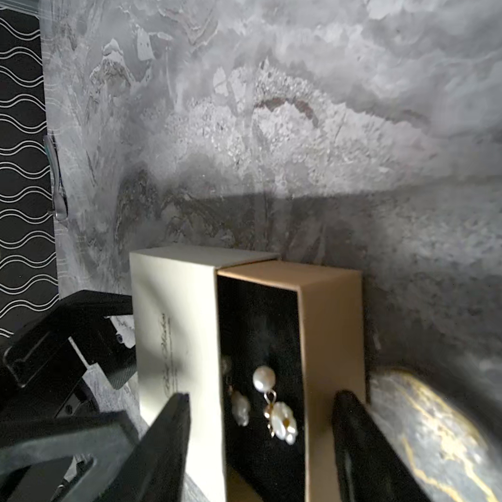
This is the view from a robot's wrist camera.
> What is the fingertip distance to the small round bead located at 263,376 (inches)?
1.0 in.
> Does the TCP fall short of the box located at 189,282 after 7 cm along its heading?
Nope.
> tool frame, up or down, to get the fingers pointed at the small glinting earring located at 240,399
Down.
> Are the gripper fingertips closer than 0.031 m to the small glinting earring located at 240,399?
Nope.
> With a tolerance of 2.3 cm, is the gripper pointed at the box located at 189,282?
Nope.
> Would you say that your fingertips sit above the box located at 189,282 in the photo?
Nope.
